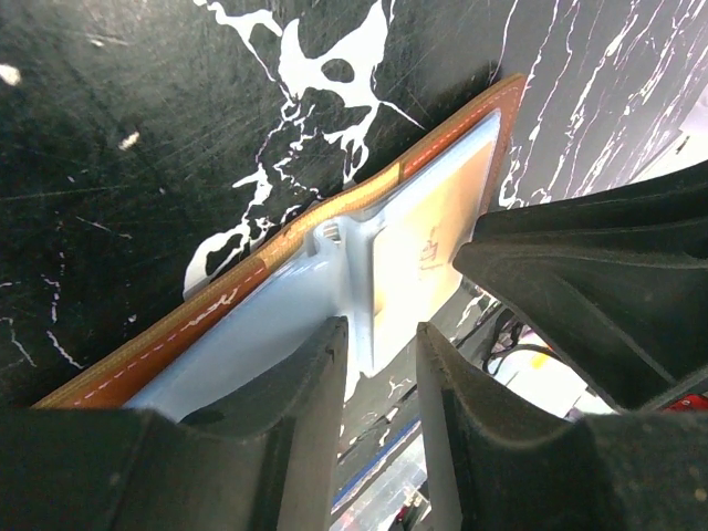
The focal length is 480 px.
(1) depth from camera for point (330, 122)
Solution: 0.104m
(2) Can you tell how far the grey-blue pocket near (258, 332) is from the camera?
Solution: 0.118m
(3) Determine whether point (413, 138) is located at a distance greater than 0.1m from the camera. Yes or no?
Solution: yes
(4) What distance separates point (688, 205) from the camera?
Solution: 0.137m
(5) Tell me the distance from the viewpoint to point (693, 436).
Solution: 0.031m
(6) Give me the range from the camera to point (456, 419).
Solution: 0.072m
